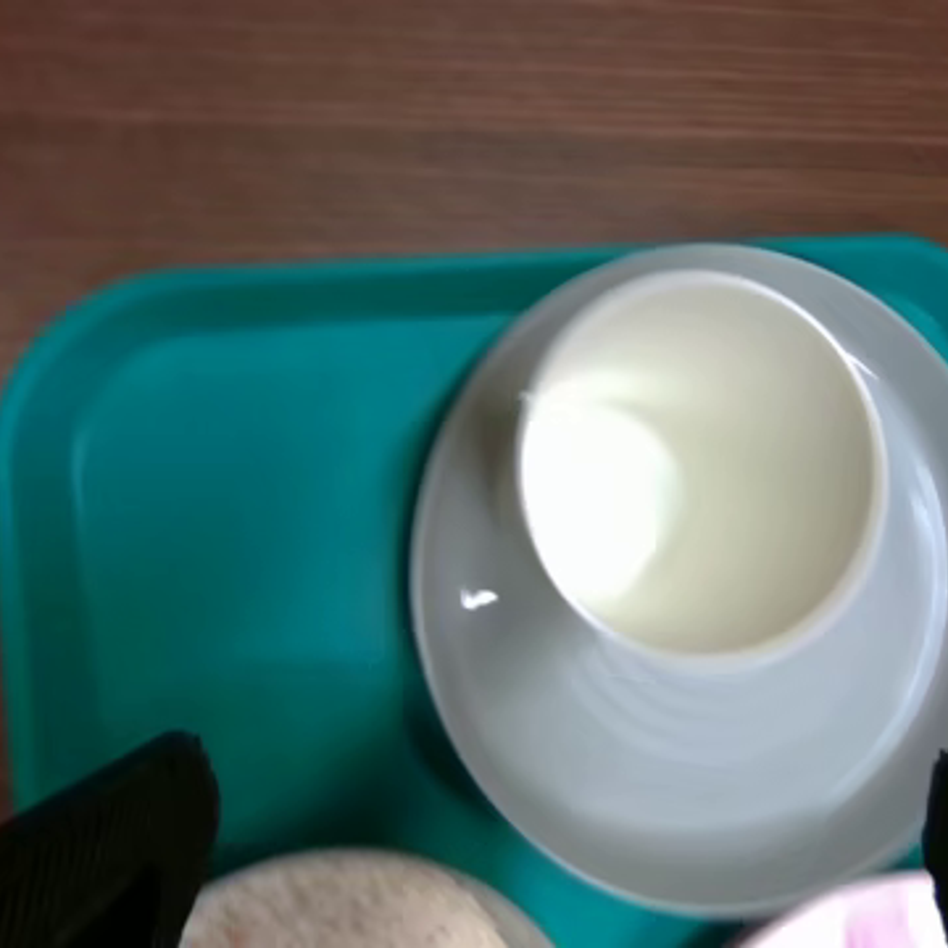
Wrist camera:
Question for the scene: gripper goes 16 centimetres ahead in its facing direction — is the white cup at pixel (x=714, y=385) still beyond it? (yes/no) no
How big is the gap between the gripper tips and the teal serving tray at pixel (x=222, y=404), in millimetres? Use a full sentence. Measured from the fingertips, the teal serving tray at pixel (x=222, y=404) is 170 millimetres away.
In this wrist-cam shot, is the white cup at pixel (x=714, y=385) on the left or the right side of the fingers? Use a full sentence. Relative to the gripper, the white cup at pixel (x=714, y=385) is on the right.
